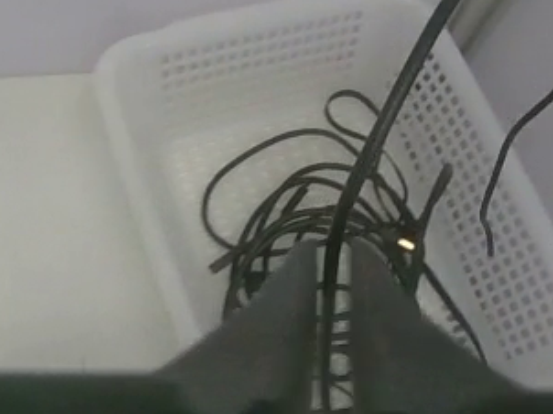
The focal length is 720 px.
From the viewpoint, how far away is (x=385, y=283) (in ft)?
0.391

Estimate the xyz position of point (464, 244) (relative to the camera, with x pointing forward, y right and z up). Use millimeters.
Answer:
(569, 152, -30)

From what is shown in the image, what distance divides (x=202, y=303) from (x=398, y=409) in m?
0.475

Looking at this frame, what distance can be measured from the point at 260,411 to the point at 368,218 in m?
0.495

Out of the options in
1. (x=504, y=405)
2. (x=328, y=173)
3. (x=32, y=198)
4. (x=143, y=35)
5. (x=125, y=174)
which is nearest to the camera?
(x=504, y=405)

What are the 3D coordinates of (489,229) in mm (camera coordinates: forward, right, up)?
(541, 165, -18)

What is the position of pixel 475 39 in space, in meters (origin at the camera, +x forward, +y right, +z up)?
(0.602, 0.172, 0.145)

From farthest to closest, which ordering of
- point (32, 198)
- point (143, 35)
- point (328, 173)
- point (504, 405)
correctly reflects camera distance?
1. point (328, 173)
2. point (32, 198)
3. point (143, 35)
4. point (504, 405)

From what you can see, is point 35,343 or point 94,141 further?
point 94,141

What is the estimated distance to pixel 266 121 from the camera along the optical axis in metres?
0.608

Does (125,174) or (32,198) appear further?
(32,198)

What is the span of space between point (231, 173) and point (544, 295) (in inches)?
10.23

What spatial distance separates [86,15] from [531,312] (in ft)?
1.293

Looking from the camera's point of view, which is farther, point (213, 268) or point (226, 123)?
point (226, 123)

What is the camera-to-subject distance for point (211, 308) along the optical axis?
1.754 feet

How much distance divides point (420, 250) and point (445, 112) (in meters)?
0.113

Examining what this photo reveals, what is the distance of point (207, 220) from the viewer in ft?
1.852

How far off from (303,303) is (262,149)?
1.569 ft

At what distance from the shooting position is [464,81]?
54.1 centimetres

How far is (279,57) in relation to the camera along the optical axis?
57.2cm

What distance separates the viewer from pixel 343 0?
552 millimetres

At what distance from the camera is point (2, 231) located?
1.787ft

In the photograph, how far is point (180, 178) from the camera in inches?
22.74
